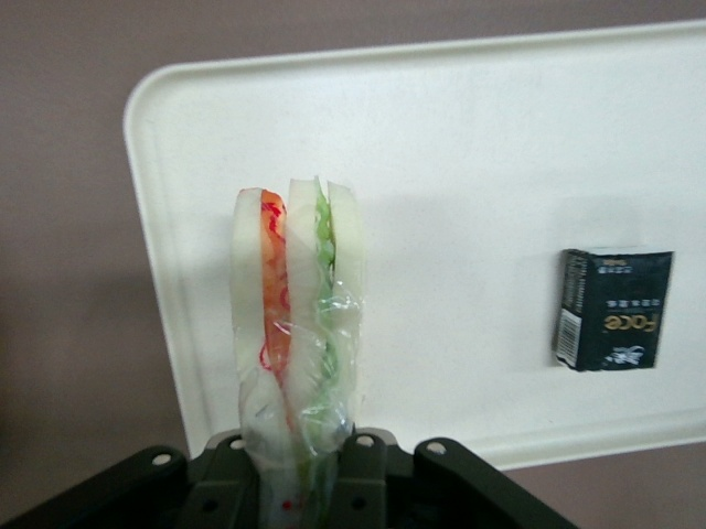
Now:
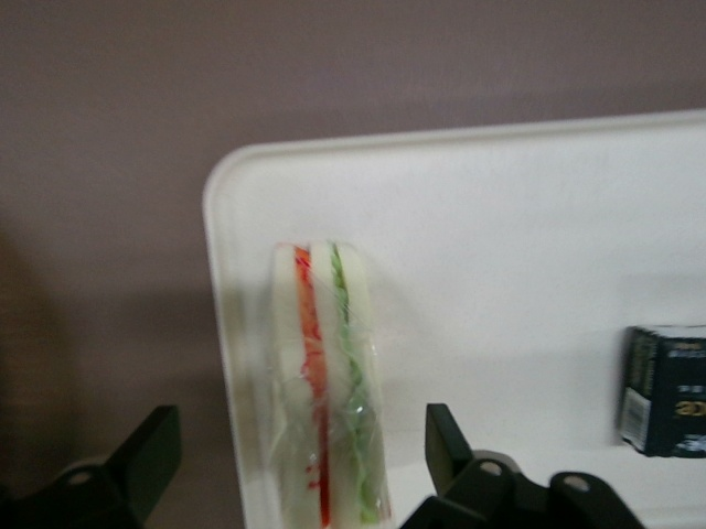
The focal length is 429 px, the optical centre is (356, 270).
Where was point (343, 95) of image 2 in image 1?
[268, 10]
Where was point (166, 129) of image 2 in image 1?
[75, 48]
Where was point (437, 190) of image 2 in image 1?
[371, 112]
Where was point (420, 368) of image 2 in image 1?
[361, 298]
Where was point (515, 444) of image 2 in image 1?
[457, 369]
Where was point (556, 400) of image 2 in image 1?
[496, 324]
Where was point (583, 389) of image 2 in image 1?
[521, 313]
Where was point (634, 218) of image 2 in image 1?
[568, 140]
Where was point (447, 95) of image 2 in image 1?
[378, 10]
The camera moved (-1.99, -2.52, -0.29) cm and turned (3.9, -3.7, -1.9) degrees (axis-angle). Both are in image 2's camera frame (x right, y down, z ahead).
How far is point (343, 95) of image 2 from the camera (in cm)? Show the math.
In image 1: (268, 10)
Lens distortion: small
Corrected for the turn = (268, 10) rotated by (-3.9, 3.7, 1.9) degrees = (307, 49)
Parallax in y = 49 − 95 = -46 px
Pixels from centre = 49 − 270 = -221 px
Depth = (focal length × move down − pixels from centre × move ahead) / parallax = (429 × (-2.52) − (-221) × (-0.29)) / (-46) = (-1081.08 − 64.09) / (-46) = -1145.17 / (-46) = 24.9 cm
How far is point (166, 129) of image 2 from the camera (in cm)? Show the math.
In image 1: (75, 48)
Lens distortion: small
Corrected for the turn = (75, 48) rotated by (-3.9, 3.7, 1.9) degrees = (127, 83)
Parallax in y = 83 − 129 = -46 px
Pixels from centre = 83 − 270 = -187 px
Depth = (focal length × move down − pixels from centre × move ahead) / parallax = (429 × (-2.52) − (-187) × (-0.29)) / (-46) = (-1081.08 − 54.23) / (-46) = -1135.31 / (-46) = 24.7 cm
